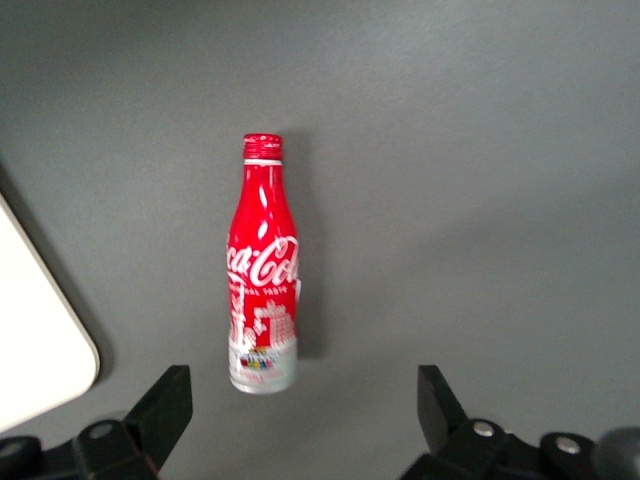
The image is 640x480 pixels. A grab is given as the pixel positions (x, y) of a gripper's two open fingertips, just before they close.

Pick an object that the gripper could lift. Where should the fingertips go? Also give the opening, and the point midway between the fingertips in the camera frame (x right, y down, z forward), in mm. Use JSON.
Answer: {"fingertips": [[221, 260], [314, 265]], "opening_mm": 71, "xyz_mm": [-43, 17, 289]}

